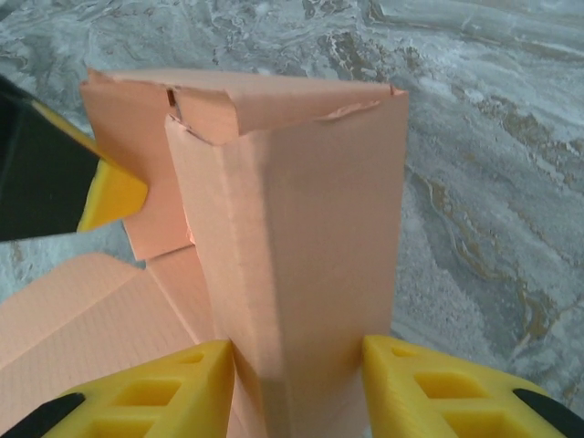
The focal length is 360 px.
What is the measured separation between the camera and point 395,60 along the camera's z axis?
0.332 m

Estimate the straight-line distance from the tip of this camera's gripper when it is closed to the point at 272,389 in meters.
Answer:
0.013

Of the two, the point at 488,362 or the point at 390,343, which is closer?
the point at 390,343

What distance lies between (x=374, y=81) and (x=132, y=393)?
1.045 ft

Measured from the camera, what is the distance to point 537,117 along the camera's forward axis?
0.283m

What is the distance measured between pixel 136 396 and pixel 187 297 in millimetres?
114

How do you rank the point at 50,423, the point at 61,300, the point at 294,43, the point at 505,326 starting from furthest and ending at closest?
the point at 294,43 → the point at 505,326 → the point at 61,300 → the point at 50,423

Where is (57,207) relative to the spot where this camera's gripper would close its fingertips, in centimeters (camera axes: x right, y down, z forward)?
(-10.2, -4.1, 5.9)

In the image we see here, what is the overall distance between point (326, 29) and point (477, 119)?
0.590ft

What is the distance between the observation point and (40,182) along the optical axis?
145 millimetres

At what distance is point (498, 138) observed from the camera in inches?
10.99

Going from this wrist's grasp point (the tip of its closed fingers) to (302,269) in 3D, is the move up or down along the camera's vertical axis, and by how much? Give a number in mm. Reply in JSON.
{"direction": "up", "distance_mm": 25}

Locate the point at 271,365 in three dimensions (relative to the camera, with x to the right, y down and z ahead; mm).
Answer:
(-5, 33, 79)

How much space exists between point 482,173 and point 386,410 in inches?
9.53

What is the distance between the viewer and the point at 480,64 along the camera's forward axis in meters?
0.316

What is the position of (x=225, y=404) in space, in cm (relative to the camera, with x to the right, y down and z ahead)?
(-1.6, 4.5, 8.6)

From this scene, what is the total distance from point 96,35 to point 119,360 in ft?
1.355

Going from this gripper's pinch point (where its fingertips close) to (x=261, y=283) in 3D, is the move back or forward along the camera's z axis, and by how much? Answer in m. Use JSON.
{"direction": "back", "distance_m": 0.022}

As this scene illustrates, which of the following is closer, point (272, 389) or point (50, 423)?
point (50, 423)

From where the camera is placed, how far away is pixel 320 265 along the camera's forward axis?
7.8 centimetres

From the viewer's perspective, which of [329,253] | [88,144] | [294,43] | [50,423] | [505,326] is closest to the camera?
[50,423]

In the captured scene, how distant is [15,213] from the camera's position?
0.469ft

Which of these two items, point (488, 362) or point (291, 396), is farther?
point (488, 362)

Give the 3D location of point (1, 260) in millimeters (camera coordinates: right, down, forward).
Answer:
(-242, 34, 292)

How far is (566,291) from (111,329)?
26.6 cm

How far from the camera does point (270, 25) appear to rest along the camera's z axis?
0.381 metres

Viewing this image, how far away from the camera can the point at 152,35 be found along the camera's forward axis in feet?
1.322
